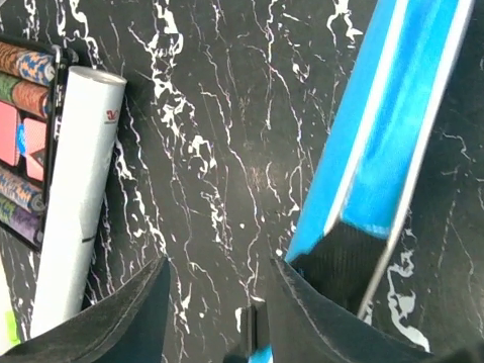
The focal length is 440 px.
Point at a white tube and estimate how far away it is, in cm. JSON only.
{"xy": [94, 87], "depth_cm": 48.7}
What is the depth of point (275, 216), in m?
0.43
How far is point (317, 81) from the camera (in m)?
0.38
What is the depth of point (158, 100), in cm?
50.3
